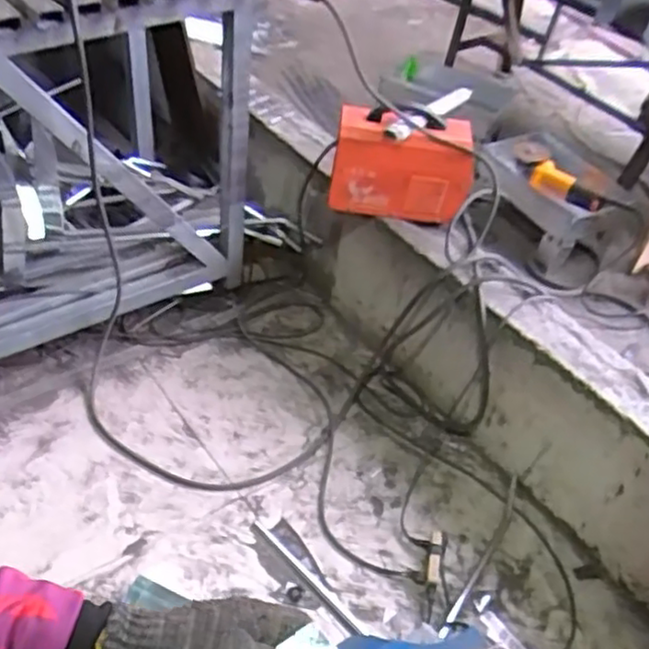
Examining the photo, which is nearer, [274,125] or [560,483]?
[560,483]

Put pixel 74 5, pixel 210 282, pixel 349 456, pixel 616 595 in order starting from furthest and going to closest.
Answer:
pixel 210 282 → pixel 349 456 → pixel 616 595 → pixel 74 5

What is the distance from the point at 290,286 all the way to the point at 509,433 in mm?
831

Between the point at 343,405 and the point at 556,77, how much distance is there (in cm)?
132.6

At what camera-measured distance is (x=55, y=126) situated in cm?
144.1

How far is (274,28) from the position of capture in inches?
105.60

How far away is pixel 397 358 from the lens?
1.87 meters

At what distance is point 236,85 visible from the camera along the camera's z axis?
67.47 inches

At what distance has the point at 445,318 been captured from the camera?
1.69 m

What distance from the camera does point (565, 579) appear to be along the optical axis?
1492 millimetres

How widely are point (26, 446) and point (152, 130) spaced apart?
1.13 meters

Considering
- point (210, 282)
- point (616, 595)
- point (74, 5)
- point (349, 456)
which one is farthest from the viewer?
point (210, 282)

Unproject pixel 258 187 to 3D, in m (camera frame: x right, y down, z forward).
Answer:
(-0.209, -0.384, 2.174)

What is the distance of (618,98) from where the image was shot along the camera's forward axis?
2.36 metres

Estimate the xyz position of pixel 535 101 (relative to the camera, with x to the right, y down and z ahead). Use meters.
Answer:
(0.675, -0.690, 2.576)

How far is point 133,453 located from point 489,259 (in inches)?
37.37

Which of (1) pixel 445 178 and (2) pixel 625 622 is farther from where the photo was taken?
(1) pixel 445 178

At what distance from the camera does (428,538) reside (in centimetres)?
150.5

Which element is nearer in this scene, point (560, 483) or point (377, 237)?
point (560, 483)

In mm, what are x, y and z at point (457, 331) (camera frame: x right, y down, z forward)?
(303, 35, 1685)

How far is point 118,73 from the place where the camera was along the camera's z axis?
2206mm

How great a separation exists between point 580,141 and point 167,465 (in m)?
1.79

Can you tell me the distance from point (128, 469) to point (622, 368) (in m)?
1.11
